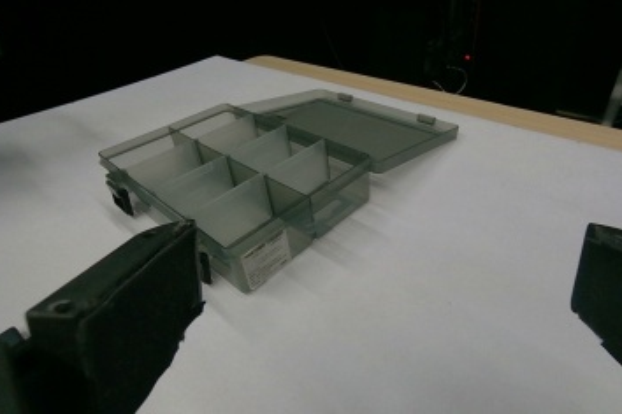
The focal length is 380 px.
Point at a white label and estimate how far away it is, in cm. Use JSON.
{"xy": [266, 258], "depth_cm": 23.9}
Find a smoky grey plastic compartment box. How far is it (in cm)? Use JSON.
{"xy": [266, 146], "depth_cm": 33.1}
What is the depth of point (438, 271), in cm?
24.5
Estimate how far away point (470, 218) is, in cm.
28.3
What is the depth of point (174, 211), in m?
0.250
